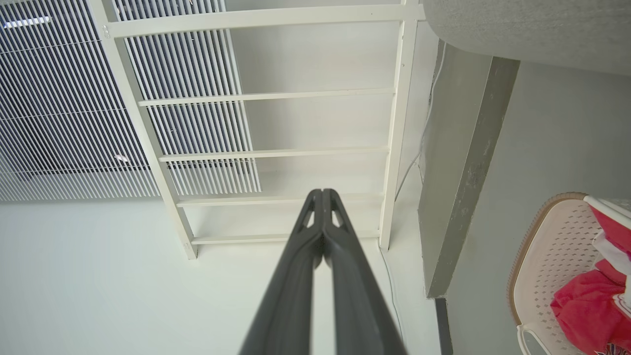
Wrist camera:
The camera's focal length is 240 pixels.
How far away does point (462,243) sit from the point where this was shot (centimetres)? Digits only.
84.2

Who's closer to the camera, point (227,140) or point (560,136)?
point (560,136)

What's the depth of point (337,118) in this frame (centimetres)? Digits only.
102.7

Find the depth of point (130,281). Use centimetres. Digits only.
103.1

need distance point (259,19) to point (130,281)
Use centimetres. Digits only.
117.4

How far away from the viewer does point (259,19) sit (centimetres)? Digits only.
65.9

What's the depth to point (102,23) (centimetres)? Digits only.
65.6

